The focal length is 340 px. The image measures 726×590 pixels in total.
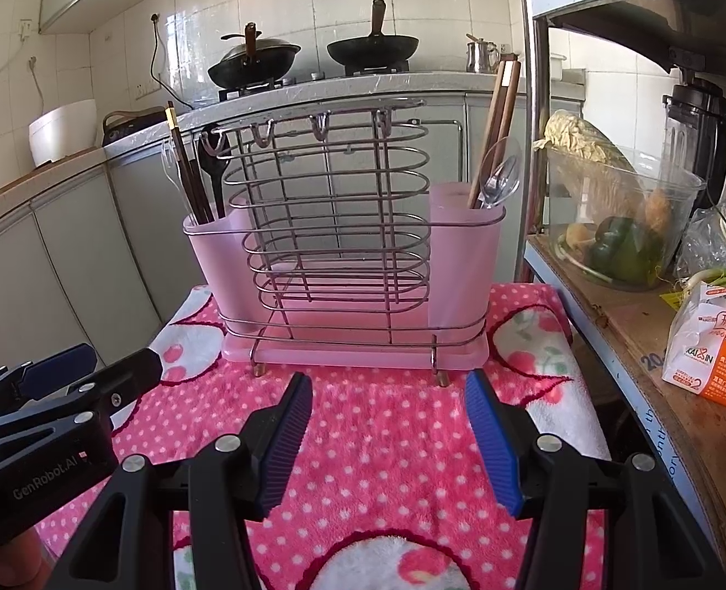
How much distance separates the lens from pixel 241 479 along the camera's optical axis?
2.77 inches

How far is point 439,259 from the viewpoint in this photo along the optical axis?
0.251m

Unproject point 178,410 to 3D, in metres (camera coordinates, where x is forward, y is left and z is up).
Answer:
(0.304, 0.195, -0.120)

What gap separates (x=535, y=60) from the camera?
1.171ft

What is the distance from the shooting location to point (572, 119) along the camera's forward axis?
338 mm

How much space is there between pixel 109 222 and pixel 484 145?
119.3 centimetres

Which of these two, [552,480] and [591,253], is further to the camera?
[591,253]

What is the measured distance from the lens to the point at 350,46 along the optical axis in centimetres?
87.7

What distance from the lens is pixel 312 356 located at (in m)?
0.313

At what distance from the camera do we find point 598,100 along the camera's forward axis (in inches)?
26.62

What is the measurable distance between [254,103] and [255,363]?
762mm

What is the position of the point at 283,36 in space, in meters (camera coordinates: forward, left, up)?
(1.117, 0.364, 1.095)

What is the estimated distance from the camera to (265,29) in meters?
1.095

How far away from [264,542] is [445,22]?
1644 millimetres

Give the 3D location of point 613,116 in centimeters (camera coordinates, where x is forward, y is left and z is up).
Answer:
(63.5, -66.1, 48.1)

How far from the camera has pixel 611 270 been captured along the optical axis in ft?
1.106

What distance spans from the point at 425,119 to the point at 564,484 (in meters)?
0.935

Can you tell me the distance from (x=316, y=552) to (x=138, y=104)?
1879mm

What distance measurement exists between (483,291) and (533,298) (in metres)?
0.161

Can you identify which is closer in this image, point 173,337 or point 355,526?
point 355,526

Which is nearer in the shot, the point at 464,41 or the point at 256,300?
the point at 256,300

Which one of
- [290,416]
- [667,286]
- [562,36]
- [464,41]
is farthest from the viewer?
[464,41]

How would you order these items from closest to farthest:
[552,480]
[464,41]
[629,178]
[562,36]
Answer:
[552,480] < [629,178] < [562,36] < [464,41]
